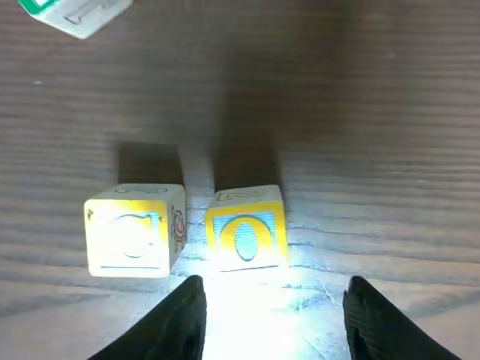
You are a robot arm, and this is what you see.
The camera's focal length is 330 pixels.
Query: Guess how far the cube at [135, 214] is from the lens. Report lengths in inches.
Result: It's 4.6 inches away.
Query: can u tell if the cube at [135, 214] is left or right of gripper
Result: That's left.
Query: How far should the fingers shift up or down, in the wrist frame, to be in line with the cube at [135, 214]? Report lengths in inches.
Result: Approximately 0.4 inches up.
